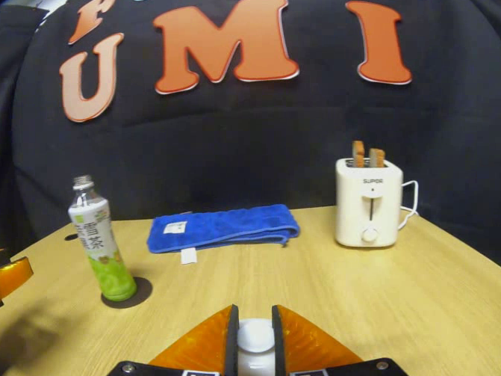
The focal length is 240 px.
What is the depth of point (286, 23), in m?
0.494
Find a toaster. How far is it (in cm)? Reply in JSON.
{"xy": [371, 184], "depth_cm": 41.2}
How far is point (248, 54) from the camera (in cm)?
54.5
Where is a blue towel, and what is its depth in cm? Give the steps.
Location: (265, 223)
Edge pixels: (150, 233), (297, 223)
Size in the image = sqrt((297 - 150)^2 + (233 - 223)^2) = 147 px
True size ≈ 38.0 cm
Distance from the camera = focal length * true size / size in the image = 240 * 38.0 / 147 = 62.0 cm
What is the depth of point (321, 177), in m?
0.689
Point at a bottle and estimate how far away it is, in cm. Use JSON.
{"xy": [89, 210], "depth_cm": 27.9}
